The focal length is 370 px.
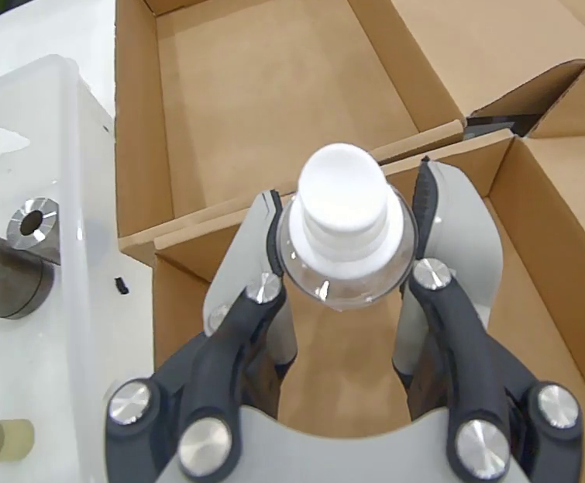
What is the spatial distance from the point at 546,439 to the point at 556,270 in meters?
0.166

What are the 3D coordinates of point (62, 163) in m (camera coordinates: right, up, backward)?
(-0.127, 0.044, -0.223)

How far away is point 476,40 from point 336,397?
0.850 feet

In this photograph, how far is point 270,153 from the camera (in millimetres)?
306

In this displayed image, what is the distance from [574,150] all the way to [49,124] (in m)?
0.371

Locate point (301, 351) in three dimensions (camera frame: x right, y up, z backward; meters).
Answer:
(0.005, -0.069, -0.246)

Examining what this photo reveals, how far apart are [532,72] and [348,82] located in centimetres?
15.1

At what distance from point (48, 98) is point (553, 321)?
378 millimetres

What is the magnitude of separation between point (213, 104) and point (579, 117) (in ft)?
0.963

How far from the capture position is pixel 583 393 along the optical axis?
191 millimetres

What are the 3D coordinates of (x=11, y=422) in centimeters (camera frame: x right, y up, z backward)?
(-17.6, -11.3, -26.9)

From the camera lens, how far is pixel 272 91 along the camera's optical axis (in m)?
0.331

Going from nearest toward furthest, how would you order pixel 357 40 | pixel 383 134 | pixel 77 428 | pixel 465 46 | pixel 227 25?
pixel 77 428
pixel 465 46
pixel 383 134
pixel 357 40
pixel 227 25

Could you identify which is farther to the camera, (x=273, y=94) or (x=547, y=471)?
(x=273, y=94)

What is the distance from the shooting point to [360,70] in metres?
0.312

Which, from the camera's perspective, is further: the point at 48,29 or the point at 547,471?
the point at 48,29

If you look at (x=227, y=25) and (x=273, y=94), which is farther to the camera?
(x=227, y=25)

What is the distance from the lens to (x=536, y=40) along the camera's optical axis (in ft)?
0.816

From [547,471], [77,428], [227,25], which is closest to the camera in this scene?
[547,471]

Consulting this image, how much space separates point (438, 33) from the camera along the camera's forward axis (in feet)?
0.760

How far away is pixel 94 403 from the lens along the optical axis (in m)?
0.169

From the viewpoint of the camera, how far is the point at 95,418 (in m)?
0.166

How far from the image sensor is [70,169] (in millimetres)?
221
